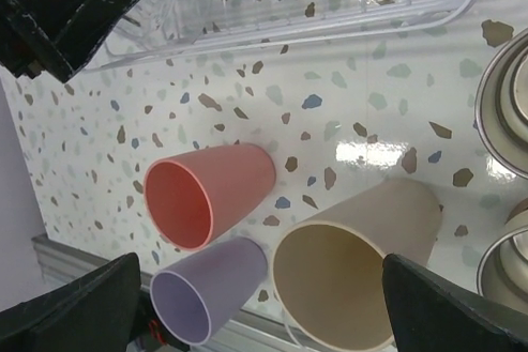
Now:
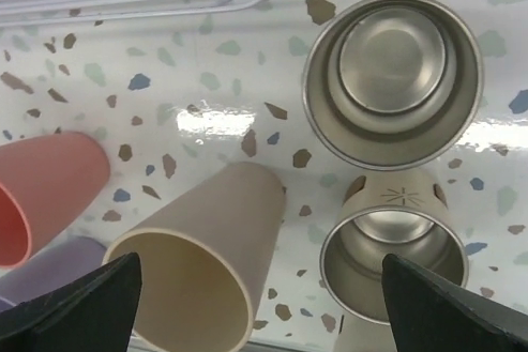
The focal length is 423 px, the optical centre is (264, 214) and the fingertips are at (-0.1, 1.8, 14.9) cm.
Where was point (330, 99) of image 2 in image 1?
[502, 117]
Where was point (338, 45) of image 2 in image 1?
[514, 65]
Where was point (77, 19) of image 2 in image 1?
[267, 47]
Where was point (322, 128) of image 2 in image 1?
[493, 143]
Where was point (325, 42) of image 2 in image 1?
[501, 62]
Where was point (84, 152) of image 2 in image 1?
[257, 161]
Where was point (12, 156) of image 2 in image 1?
[205, 158]
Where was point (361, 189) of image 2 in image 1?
out of view
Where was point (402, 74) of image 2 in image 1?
out of view
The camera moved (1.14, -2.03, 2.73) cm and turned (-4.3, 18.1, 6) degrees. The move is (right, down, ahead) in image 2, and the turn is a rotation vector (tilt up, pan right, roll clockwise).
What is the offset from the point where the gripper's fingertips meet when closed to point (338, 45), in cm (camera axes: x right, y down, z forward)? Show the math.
Match in image 1: (514, 65)
Lens distortion: small, but the shift is too small to rely on once the turn is undone
Estimated depth ~ 23.6 cm
Right of the camera = (x - centre x) * depth / focal length = (338 - 264) * 23.6 / 423 = 4.1 cm
Down from the camera = (y - centre y) * depth / focal length = (45 - 214) * 23.6 / 423 = -9.4 cm
From the fingertips = (right, down, depth) - fingertips = (4.1, -9.4, 23.6) - (-0.1, 1.8, 14.9) = (4.2, -11.2, 8.7) cm
Between the fingers? no
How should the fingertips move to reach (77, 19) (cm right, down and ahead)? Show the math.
Match in image 1: (267, 47)
Lens distortion: small, but the shift is too small to rely on once the turn is undone
Estimated depth ~ 30.2 cm
Right of the camera ~ -13.5 cm
Down from the camera ~ -14.1 cm
From the fingertips = (right, down, depth) - fingertips = (-13.5, -14.1, 30.2) - (-0.1, 1.8, 14.9) = (-13.4, -15.9, 15.3) cm
Between the fingers? no
